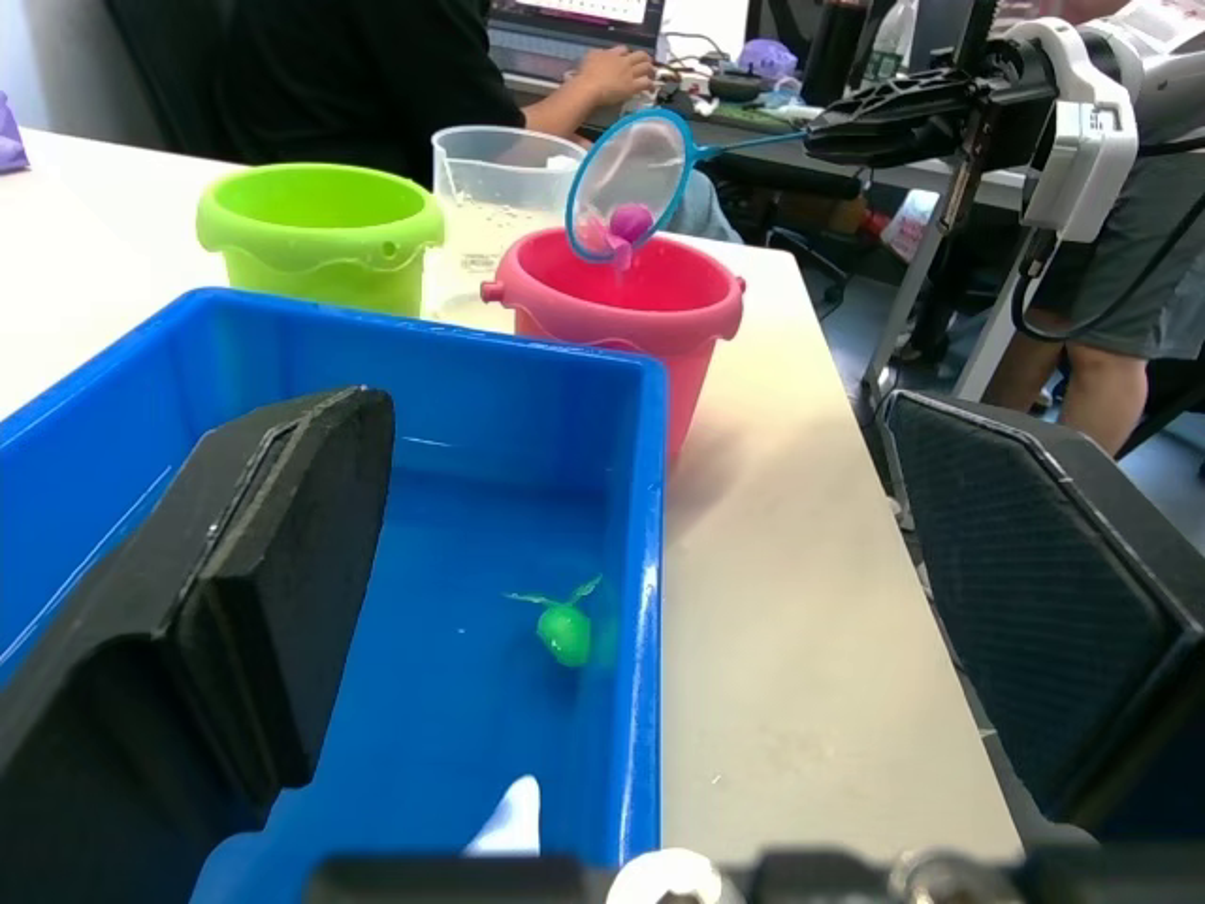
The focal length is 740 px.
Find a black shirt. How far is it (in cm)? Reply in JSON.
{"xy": [328, 80], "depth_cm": 87.2}
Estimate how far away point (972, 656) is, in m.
0.079
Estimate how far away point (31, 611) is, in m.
0.232
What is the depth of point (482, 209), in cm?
41.9
